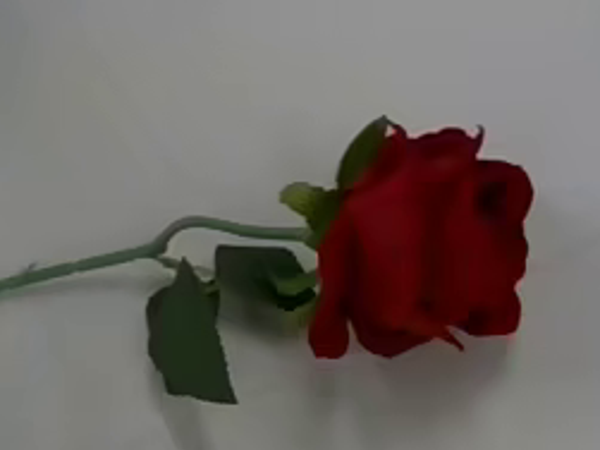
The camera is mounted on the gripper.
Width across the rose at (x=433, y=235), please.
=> 6.4 cm
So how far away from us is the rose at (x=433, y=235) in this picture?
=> 28.6 cm
